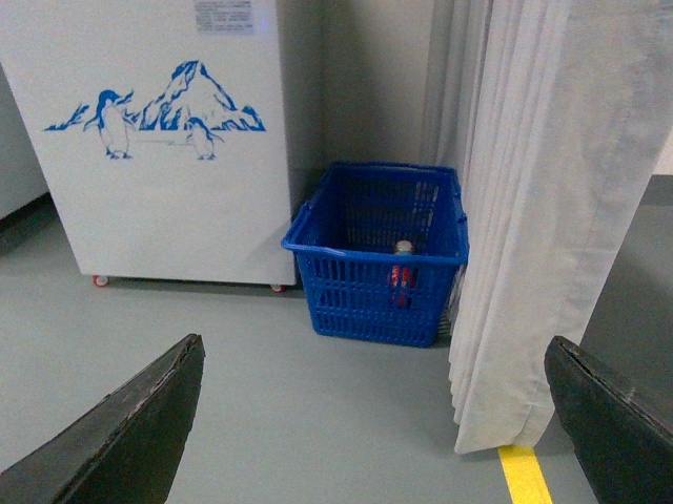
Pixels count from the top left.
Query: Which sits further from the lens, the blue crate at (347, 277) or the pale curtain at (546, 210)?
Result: blue crate
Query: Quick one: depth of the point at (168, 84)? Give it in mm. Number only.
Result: 741
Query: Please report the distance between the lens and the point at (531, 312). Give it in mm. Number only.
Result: 481
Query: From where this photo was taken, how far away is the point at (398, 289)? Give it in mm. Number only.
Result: 784
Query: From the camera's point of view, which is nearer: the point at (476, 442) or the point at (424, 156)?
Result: point at (476, 442)
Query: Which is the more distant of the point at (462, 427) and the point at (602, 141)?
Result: point at (462, 427)
